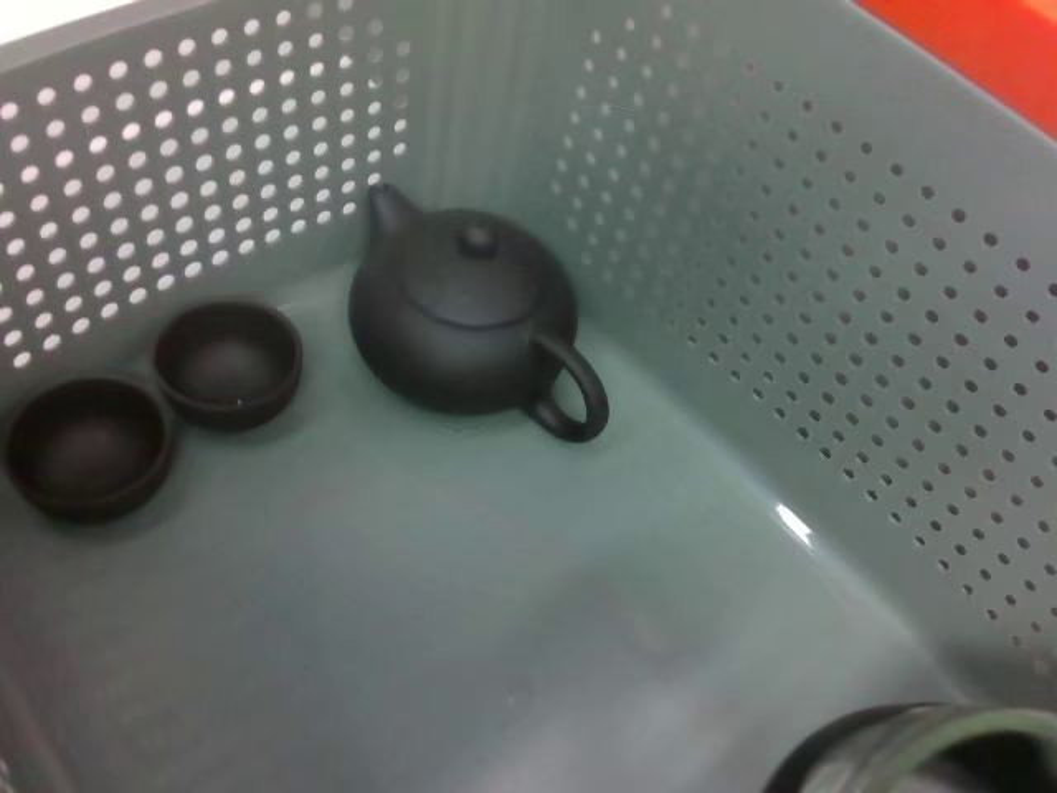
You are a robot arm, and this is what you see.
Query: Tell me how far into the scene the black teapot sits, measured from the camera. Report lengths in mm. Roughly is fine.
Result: 330 millimeters.
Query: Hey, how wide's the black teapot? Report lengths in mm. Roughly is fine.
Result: 80 millimeters.
